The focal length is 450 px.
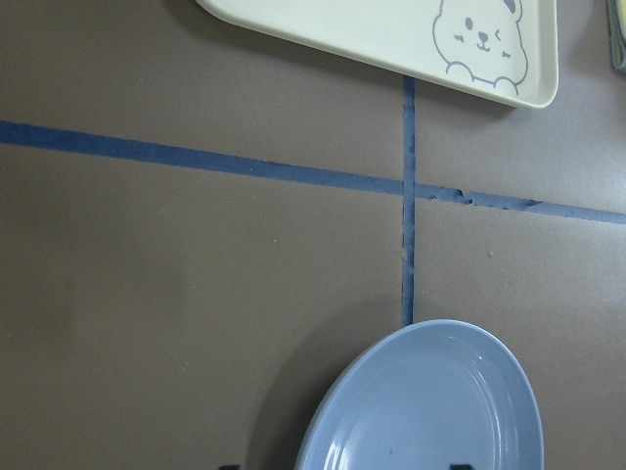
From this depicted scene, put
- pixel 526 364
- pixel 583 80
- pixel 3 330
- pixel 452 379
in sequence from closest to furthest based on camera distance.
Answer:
pixel 3 330
pixel 452 379
pixel 526 364
pixel 583 80

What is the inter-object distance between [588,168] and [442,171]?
182mm

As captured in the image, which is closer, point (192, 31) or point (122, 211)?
point (122, 211)

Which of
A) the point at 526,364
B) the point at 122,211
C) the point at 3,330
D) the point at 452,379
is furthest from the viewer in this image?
the point at 526,364

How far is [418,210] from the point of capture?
311 mm

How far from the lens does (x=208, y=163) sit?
24.1 centimetres

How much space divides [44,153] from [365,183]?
0.177 meters

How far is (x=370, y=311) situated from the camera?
287 millimetres

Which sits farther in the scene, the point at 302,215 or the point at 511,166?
the point at 511,166

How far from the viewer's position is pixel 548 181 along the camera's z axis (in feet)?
1.256

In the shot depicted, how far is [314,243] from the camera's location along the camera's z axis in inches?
10.63

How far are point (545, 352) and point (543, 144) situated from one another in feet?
0.566

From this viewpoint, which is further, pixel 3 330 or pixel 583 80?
pixel 583 80

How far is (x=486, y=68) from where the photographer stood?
34.9 cm

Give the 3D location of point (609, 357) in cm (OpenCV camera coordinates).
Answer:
(27.2, 11.0, 41.5)

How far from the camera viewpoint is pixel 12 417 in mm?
193

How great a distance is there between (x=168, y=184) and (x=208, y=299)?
0.204ft

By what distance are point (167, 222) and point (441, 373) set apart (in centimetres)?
20.4

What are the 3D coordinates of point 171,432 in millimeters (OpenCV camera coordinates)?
(-70, 96, 225)

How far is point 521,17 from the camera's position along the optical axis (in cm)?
37.4

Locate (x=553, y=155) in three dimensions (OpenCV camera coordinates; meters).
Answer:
(0.204, -0.070, 0.388)

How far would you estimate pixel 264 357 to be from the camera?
251 mm

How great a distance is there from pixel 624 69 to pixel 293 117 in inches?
14.89
